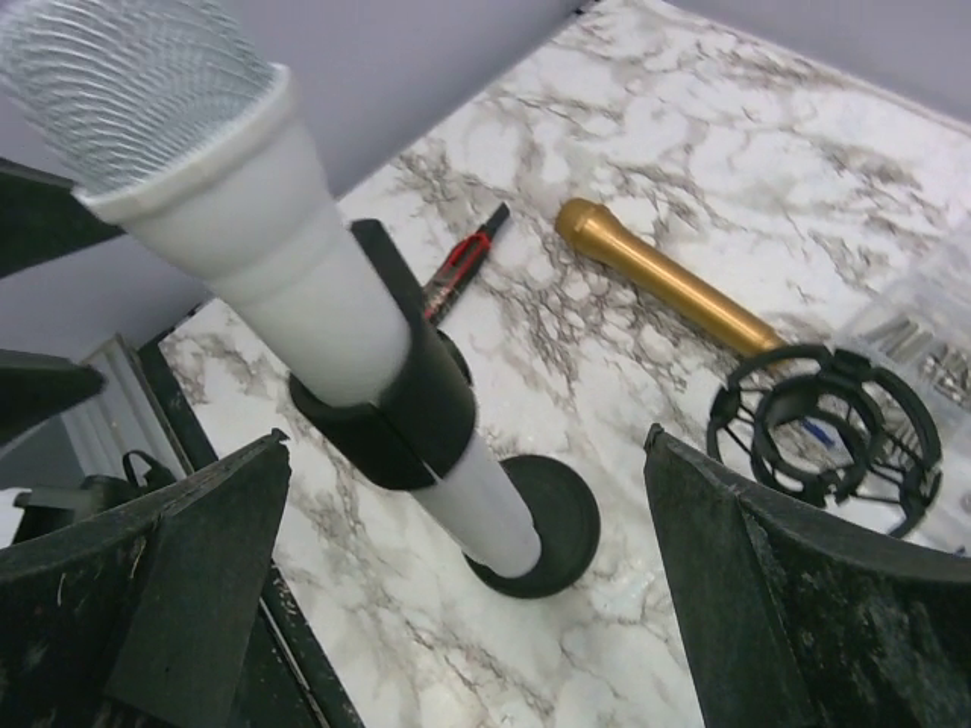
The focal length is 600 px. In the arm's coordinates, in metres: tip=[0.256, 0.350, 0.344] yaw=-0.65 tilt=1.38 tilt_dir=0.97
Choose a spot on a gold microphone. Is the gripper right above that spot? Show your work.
Gold microphone: at (587, 226)
Spot straight below the gripper: (537, 541)
Offset right in the picture ≈ 0.032 m
Offset up in the picture ≈ 0.307 m
Picture right, in the arm's axes = (cos(yaw), sin(yaw)) = (cos(-0.65), sin(-0.65)) = (0.796, -0.605)
Picture up, in the arm's axes = (-sin(yaw), cos(yaw)) = (0.605, 0.796)
Move = offset right × picture right + offset up × picture up = 0.032 × (0.796, -0.605) + 0.307 × (0.605, 0.796) = (0.211, 0.225) m
Goal = tip + move = (0.256, 0.350) + (0.211, 0.225) = (0.467, 0.575) m
Distance to move = √(0.211² + 0.225²) = 0.308 m
Lined up (within 0.02 m)? 0.308 ≥ 0.02, so no
